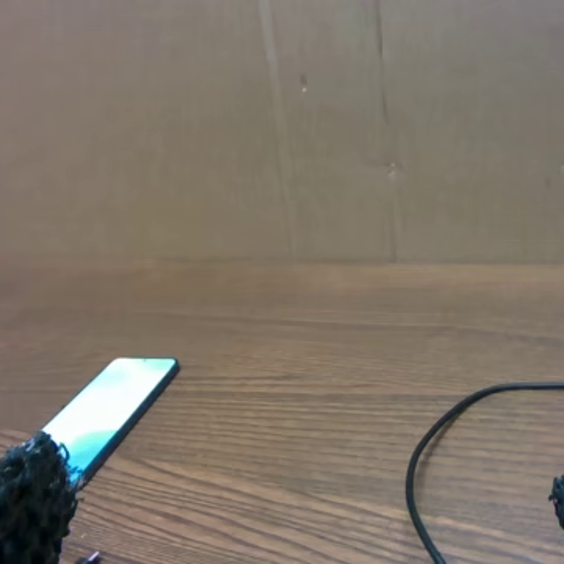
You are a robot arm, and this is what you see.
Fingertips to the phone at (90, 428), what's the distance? 37.9 cm
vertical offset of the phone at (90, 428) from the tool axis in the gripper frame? down 20.9 cm
